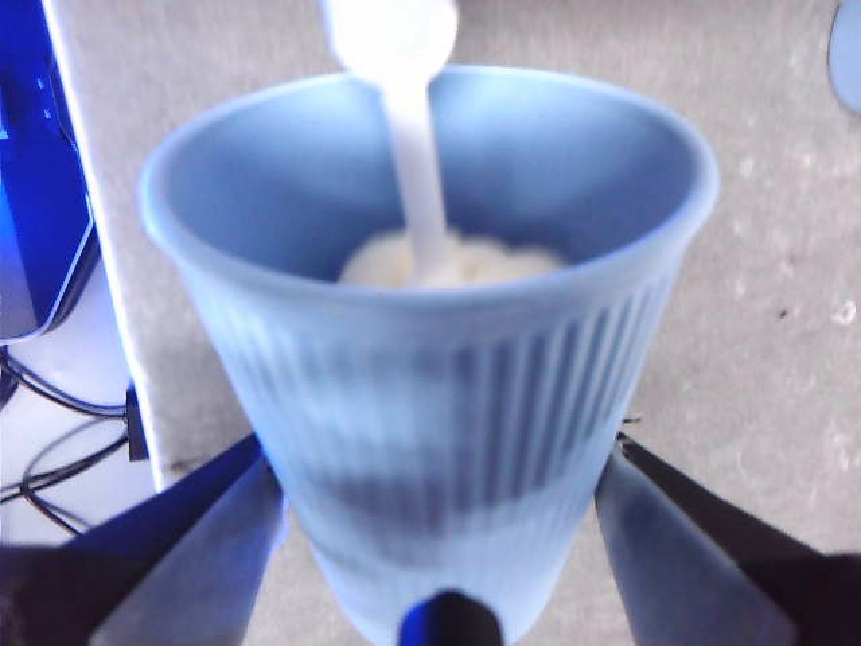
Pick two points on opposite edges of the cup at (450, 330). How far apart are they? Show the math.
True span ≈ 7.4 cm
Edge pixels: (255, 431), (716, 193)
Apparent span = √((716 − 255)² + (431 − 193)²) = 519 px
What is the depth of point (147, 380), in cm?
16.3
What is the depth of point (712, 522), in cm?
9.0
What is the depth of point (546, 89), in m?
0.108
